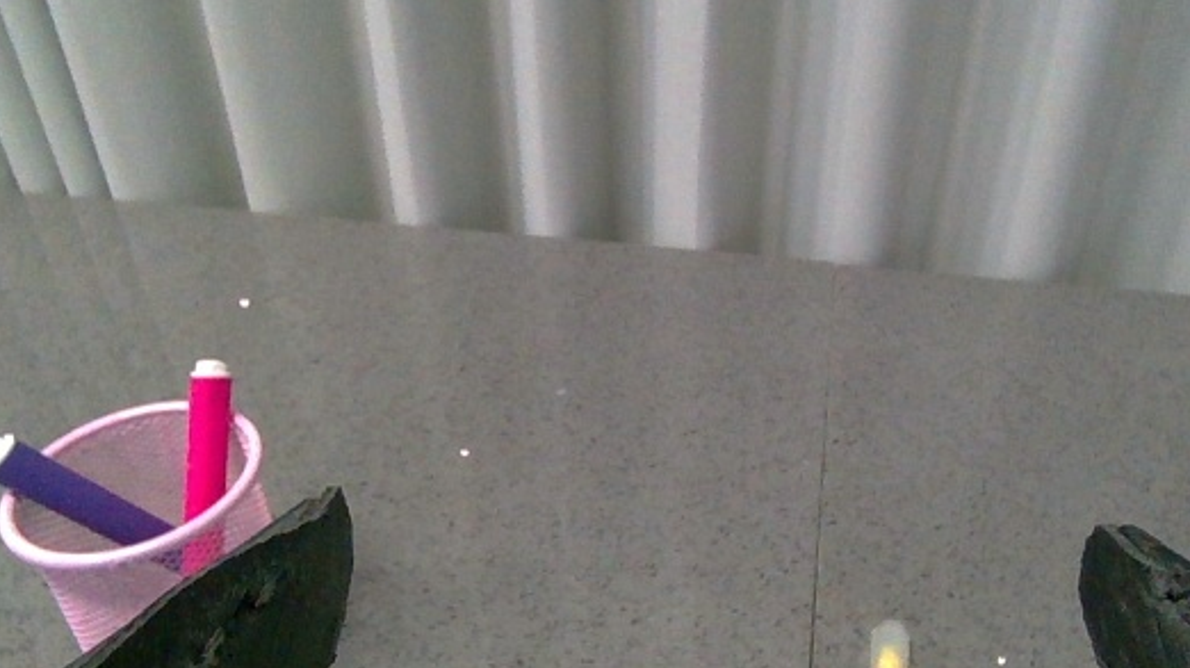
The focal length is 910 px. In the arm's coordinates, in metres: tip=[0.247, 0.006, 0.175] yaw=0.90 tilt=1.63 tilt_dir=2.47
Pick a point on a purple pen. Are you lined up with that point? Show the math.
Purple pen: pixel (67, 491)
Spot straight below the gripper: below the image
Gap right in the image ≈ -0.212 m
Gap up in the image ≈ 0.172 m
Image right, in the arm's axes = (cos(yaw), sin(yaw)) = (cos(0.90), sin(0.90)) = (0.622, 0.783)
Image up, in the arm's axes = (-sin(yaw), cos(yaw)) = (-0.783, 0.622)
Move = gap right × image right + gap up × image up = -0.212 × (0.622, 0.783) + 0.172 × (-0.783, 0.622) = (-0.267, -0.059) m
New position = tip + move = (0.247, 0.006) + (-0.267, -0.059) = (-0.020, -0.053) m
Length of the move = √((-0.267)² + (-0.059)²) = 0.273 m
Lined up (within 0.02 m)? 0.273 ≥ 0.02, so no
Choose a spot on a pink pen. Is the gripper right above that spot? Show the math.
Pink pen: pixel (204, 438)
Spot straight below the gripper: below the image
Gap right in the image ≈ -0.174 m
Gap up in the image ≈ 0.197 m
Image right, in the arm's axes = (cos(yaw), sin(yaw)) = (cos(0.90), sin(0.90)) = (0.622, 0.783)
Image up, in the arm's axes = (-sin(yaw), cos(yaw)) = (-0.783, 0.622)
Move = gap right × image right + gap up × image up = -0.174 × (0.622, 0.783) + 0.197 × (-0.783, 0.622) = (-0.262, -0.014) m
New position = tip + move = (0.247, 0.006) + (-0.262, -0.014) = (-0.015, -0.008) m
Length of the move = √((-0.262)² + (-0.014)²) = 0.262 m
Lined up (within 0.02 m)? 0.262 ≥ 0.02, so no
